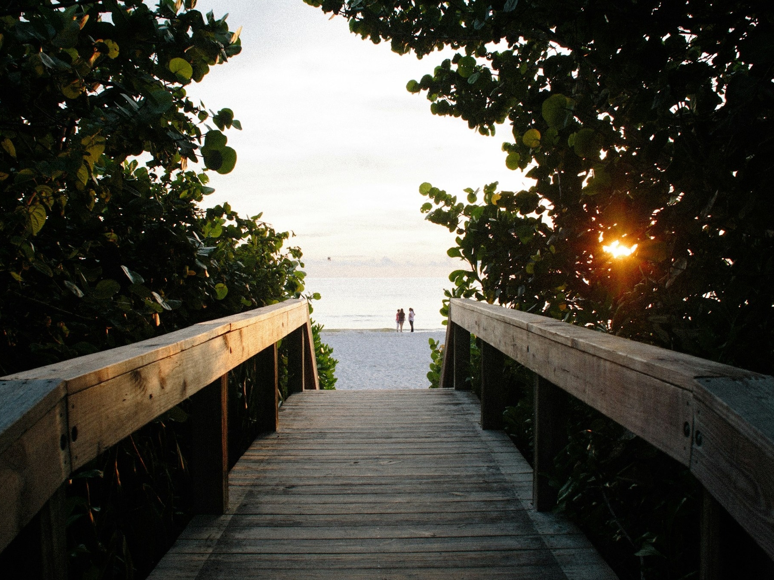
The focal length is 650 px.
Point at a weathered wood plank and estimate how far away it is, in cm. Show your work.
Pixel: (167, 382)
Endpoints: (72, 434), (305, 306)
Apparent size = √((305 - 72)² + (434 - 306)²) = 266 px
Physical size ≈ 98.2 cm
Depth = focal length × physical size / apparent size = 650 × 98.2 / 266 = 240.0 cm
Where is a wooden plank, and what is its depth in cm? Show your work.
Pixel: (173, 345)
Endpoints: (0, 379), (306, 311)
Apparent size = √((306 - 0)² + (379 - 311)²) = 313 px
Physical size ≈ 127.7 cm
Depth = focal length × physical size / apparent size = 650 × 127.7 / 313 = 265.2 cm
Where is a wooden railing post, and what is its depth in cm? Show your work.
Pixel: (209, 449)
Endpoints: (208, 513), (212, 383)
Apparent size = √((212 - 208)² + (513 - 383)²) = 130 px
Physical size ≈ 66.8 cm
Depth = focal length × physical size / apparent size = 650 × 66.8 / 130 = 334.0 cm
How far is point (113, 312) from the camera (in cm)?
289.6
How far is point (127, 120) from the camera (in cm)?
222.9
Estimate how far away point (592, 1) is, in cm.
218.8
